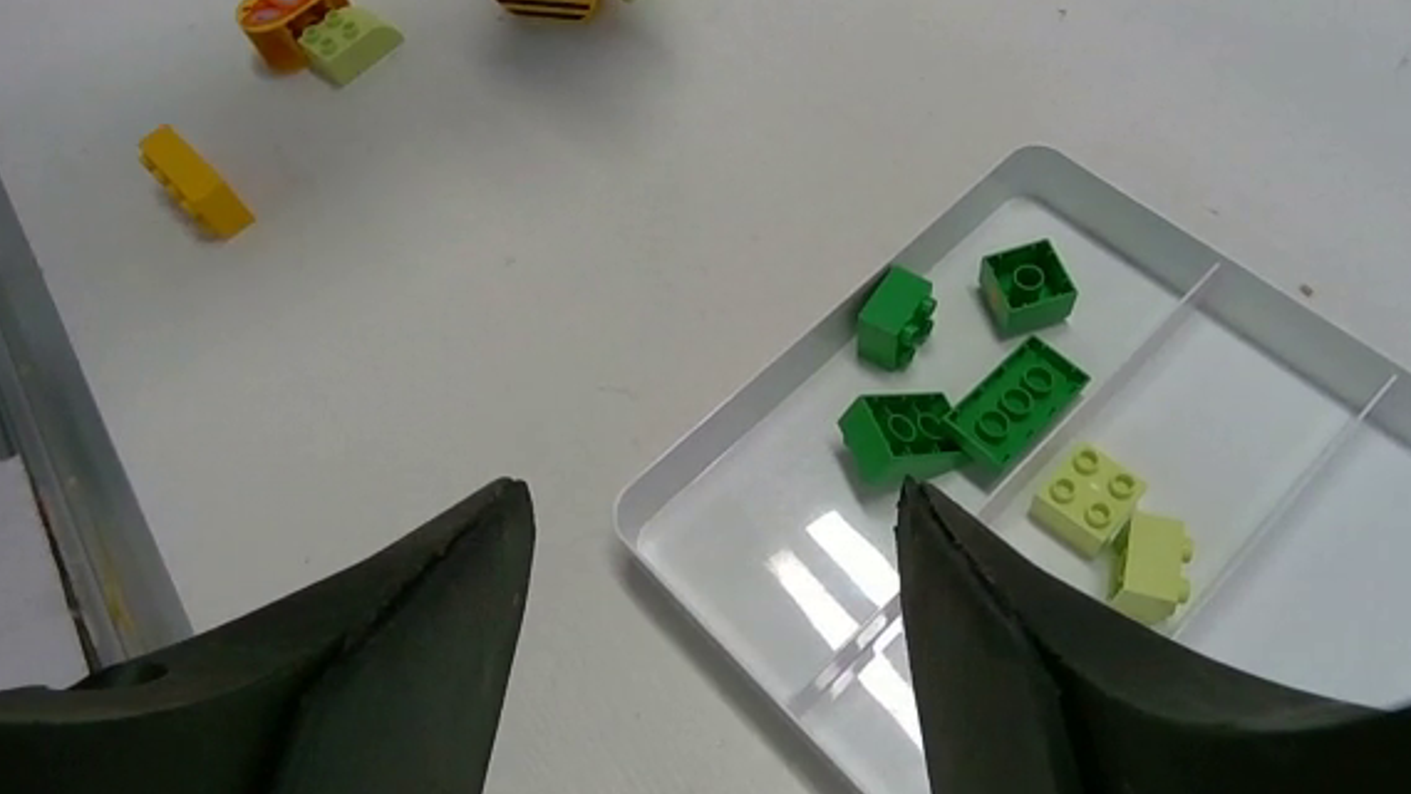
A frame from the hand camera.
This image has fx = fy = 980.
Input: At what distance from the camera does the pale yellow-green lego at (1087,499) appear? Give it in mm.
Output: 377
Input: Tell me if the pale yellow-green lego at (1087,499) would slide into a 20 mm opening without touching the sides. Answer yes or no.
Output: no
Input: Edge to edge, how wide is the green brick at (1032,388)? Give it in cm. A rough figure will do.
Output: 3
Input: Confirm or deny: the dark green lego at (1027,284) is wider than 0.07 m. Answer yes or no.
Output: no
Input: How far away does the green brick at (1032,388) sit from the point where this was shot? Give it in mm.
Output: 408
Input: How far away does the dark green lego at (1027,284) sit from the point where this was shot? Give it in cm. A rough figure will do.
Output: 44
